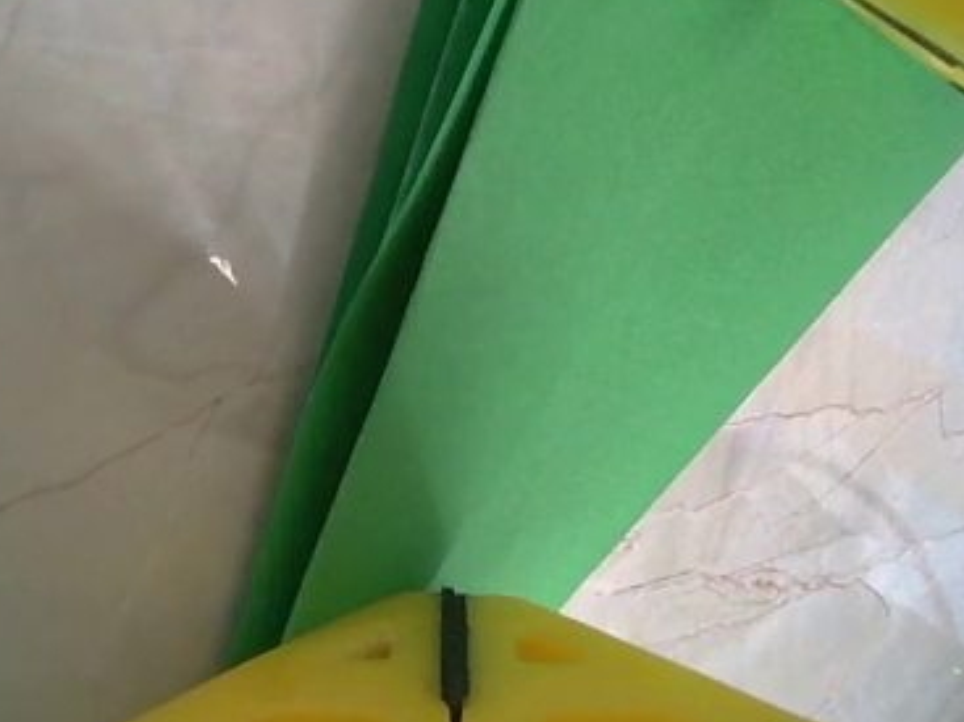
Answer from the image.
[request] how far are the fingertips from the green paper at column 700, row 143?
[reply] 5.1cm
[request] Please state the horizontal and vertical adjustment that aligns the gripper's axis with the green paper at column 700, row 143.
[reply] right: 2.2cm, up: 4.2cm
